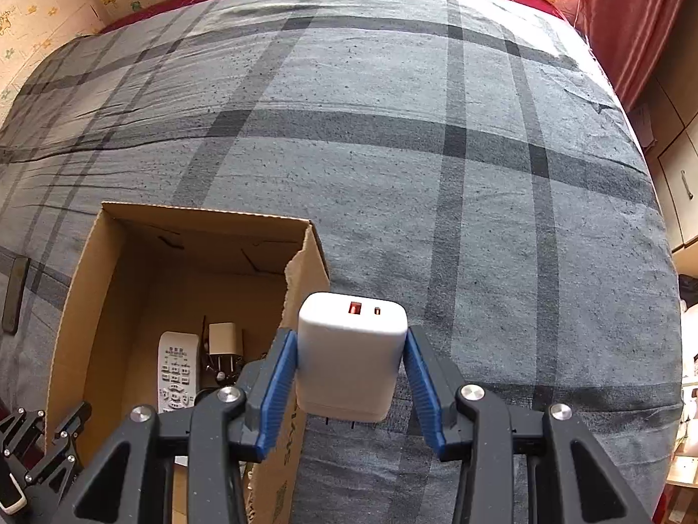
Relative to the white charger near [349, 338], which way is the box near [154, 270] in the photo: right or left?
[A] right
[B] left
[B]
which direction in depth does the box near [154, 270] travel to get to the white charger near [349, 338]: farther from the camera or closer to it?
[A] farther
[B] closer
[B]
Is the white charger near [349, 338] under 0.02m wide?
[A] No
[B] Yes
[A]
